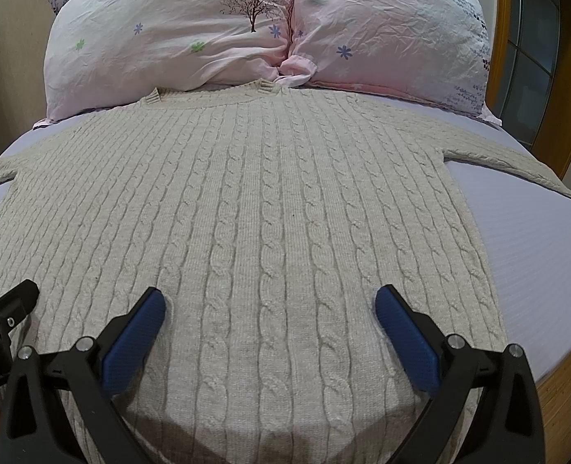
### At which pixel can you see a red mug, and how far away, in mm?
The camera can't see the red mug from here.

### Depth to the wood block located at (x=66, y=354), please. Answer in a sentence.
I can't see the wood block here.

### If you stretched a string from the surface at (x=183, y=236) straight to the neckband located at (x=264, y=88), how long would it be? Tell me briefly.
Close to 303 mm.

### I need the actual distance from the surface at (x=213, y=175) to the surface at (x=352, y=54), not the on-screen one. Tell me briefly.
About 392 mm.

